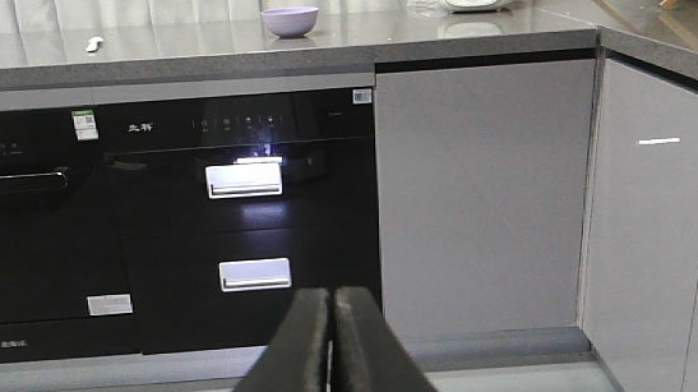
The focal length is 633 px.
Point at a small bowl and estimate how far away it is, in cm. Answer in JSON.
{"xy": [291, 19], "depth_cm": 138.5}
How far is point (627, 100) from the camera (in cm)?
119.5
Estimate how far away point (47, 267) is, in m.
1.450
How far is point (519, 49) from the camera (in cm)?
128.3
